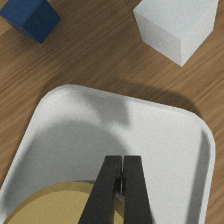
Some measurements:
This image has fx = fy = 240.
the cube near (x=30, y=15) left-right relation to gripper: left
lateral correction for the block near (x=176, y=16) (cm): right: 3.1
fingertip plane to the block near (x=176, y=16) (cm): 3.6
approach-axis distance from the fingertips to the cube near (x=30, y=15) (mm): 75
